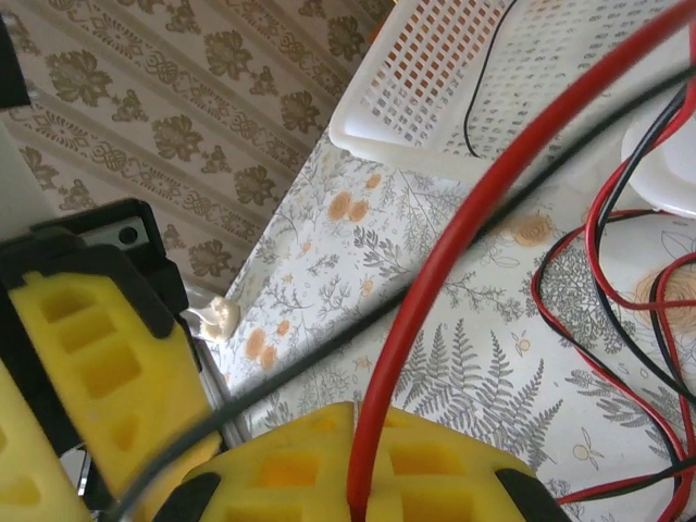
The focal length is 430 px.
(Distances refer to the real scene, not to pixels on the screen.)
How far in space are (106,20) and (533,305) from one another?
593mm

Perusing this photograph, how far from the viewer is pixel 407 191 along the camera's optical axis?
0.447m

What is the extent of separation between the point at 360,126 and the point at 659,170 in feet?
0.871

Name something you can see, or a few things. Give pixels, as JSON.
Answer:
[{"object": "red cable", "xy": [433, 277]}]

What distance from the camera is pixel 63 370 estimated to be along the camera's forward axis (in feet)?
0.273

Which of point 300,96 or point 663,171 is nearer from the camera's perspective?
point 663,171

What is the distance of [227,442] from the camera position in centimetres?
46.3

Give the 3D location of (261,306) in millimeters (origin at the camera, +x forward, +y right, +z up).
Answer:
(561, -118, -60)

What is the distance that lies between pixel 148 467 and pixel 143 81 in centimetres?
61.6

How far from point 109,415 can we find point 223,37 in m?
0.638

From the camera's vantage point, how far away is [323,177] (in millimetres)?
582

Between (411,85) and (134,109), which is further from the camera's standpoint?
(134,109)

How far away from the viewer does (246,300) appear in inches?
23.44

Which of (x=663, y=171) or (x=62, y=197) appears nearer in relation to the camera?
(x=663, y=171)

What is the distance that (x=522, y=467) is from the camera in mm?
64

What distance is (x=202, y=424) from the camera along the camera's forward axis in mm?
88

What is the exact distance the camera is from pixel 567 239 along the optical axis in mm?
299

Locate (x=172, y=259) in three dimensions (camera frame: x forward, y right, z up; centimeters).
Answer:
(67.0, -28.3, 0.2)
